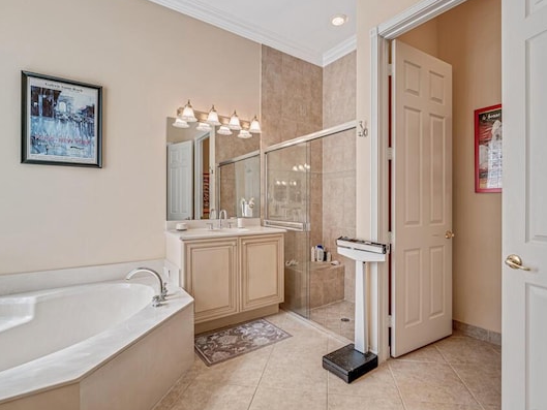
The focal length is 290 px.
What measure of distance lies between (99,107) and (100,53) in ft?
1.64

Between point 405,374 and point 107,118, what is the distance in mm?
3211

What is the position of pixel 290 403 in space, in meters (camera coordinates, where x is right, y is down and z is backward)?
(0.10, 1.19, -1.69)

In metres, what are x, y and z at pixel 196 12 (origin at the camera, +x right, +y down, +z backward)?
(-0.79, -2.02, -3.13)

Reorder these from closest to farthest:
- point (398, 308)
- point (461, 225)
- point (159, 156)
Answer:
point (398, 308)
point (461, 225)
point (159, 156)

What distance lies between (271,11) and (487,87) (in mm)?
2264

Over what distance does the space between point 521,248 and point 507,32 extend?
101 centimetres

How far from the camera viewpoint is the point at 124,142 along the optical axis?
2.80 m

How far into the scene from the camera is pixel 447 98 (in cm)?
240

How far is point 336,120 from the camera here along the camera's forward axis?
152 inches

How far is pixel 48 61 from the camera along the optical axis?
2.51 m

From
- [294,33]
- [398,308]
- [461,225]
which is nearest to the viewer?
[398,308]

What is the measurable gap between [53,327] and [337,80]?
12.9 ft

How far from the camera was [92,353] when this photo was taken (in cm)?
144

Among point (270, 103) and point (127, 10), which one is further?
point (270, 103)

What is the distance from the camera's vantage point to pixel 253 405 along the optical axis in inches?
66.6

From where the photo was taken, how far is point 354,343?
7.43 ft

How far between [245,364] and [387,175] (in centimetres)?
177

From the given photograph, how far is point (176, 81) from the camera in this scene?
3060 mm

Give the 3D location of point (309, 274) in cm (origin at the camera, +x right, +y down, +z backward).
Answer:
(42, 78, -319)

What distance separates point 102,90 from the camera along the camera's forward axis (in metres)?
2.70

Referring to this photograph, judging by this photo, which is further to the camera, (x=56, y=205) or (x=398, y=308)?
(x=56, y=205)

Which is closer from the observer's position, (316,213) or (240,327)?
(240,327)
